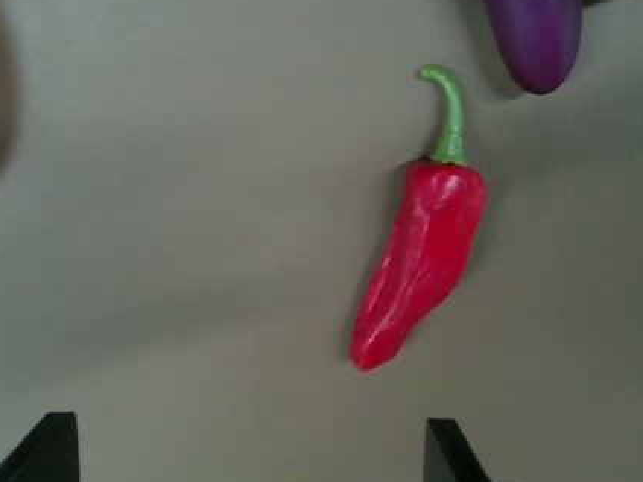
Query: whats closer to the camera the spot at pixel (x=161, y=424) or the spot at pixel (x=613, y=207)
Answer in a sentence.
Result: It's the spot at pixel (x=613, y=207).
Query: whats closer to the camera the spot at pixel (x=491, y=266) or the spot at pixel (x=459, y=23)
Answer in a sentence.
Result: It's the spot at pixel (x=459, y=23).
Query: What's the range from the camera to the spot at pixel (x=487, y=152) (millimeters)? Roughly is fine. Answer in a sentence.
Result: It's 319 mm away.
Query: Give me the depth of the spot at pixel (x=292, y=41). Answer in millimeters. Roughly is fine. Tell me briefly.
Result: Roughly 294 mm.
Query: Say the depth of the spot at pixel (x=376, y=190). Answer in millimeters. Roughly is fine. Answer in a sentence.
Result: It's 328 mm away.
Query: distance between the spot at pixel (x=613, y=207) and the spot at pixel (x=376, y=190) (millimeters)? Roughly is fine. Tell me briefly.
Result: Roughly 130 mm in a straight line.
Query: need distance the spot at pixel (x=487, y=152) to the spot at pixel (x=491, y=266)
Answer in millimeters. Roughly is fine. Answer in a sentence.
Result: The distance is about 69 mm.
